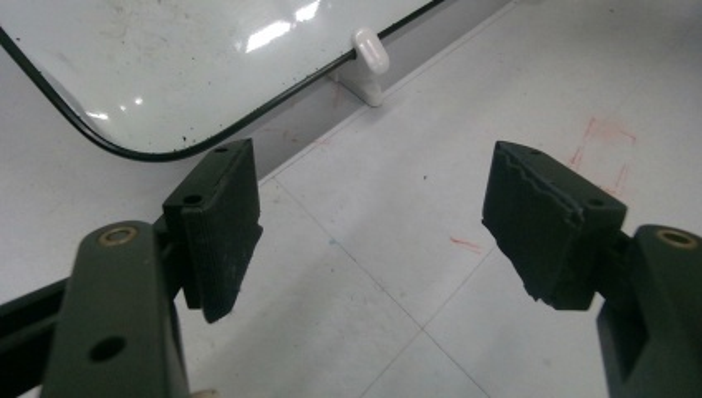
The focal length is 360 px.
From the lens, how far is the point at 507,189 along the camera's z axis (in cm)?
9.5

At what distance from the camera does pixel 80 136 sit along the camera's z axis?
0.573 ft

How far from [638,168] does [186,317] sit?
0.22 metres

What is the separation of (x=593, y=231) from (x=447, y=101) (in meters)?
0.14

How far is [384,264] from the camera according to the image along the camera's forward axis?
150mm

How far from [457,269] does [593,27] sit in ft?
0.67

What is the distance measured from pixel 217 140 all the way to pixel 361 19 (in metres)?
0.09

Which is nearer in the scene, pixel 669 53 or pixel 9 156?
pixel 9 156

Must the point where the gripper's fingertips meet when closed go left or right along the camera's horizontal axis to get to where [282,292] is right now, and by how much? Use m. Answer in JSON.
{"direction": "left", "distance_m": 0.032}

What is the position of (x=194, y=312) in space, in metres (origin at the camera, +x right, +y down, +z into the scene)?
(-0.060, 0.043, 0.137)

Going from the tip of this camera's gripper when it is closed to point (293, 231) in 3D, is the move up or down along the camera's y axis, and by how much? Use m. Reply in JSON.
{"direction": "down", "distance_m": 0.018}

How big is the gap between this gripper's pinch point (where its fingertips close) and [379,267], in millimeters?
54

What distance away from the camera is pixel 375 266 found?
0.15 m

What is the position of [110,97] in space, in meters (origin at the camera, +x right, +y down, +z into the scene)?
(-0.083, -0.035, 0.123)

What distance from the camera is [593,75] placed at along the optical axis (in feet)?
0.71

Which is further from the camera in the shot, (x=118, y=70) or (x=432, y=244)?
(x=432, y=244)

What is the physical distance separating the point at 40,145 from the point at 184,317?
0.384ft

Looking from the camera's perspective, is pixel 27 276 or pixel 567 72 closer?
pixel 27 276

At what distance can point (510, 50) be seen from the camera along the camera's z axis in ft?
0.73

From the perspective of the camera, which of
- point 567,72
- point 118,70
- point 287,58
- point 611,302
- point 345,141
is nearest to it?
point 611,302

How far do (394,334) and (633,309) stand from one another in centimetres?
8.5

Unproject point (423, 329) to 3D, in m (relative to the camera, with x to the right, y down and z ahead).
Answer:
(0.028, 0.050, 0.138)

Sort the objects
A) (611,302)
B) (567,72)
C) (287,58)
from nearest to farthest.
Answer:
(611,302) → (287,58) → (567,72)

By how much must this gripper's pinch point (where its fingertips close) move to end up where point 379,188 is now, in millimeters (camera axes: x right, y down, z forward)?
(9, 0, 61)

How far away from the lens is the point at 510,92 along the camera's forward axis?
204 millimetres

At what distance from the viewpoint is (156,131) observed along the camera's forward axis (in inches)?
5.13

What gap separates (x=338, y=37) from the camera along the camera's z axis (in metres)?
0.16
